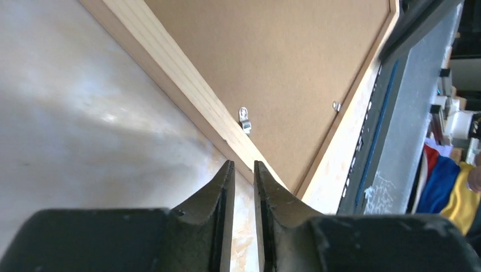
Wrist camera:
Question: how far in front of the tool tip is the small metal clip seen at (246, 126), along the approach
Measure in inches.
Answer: 1.5

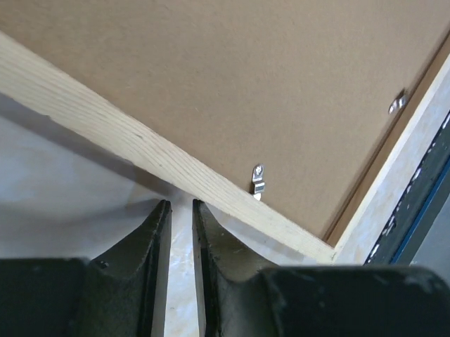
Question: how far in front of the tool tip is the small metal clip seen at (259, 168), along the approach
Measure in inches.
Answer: 1.2

